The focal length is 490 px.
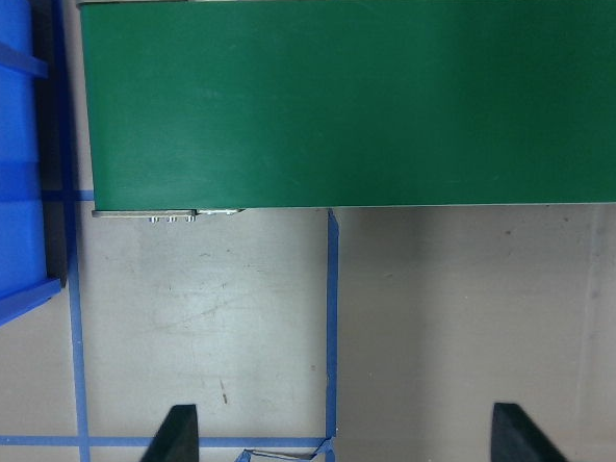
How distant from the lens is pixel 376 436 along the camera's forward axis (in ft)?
1.569

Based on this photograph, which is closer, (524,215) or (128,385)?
(524,215)

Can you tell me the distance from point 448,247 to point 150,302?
28.4cm

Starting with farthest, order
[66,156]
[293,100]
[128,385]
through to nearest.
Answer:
[128,385]
[66,156]
[293,100]

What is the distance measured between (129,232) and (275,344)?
0.563 ft

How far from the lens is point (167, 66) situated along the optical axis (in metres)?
0.369

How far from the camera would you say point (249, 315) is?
461 millimetres

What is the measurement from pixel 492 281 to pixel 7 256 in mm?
419

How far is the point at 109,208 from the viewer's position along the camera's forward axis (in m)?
0.376

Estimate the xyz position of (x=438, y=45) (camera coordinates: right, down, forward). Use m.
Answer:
(0.098, -0.140, 0.366)

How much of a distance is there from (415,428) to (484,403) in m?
0.072

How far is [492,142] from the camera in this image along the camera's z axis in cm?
37.1

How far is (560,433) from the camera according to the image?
0.476m

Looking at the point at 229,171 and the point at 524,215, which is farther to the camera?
the point at 524,215

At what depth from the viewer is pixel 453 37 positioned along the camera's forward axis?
36.6 centimetres

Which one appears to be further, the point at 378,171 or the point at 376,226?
the point at 376,226

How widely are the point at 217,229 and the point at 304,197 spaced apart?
0.112 meters

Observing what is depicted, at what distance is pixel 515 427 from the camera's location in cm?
12.4

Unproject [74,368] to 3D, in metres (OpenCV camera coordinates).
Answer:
(-0.225, 0.133, 0.471)

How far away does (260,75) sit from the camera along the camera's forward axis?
14.56 inches

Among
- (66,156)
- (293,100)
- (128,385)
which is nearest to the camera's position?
(293,100)

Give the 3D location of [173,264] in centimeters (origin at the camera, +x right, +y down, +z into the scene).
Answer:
(-12.5, 3.2, 45.5)

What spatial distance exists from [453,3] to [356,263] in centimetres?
22.8
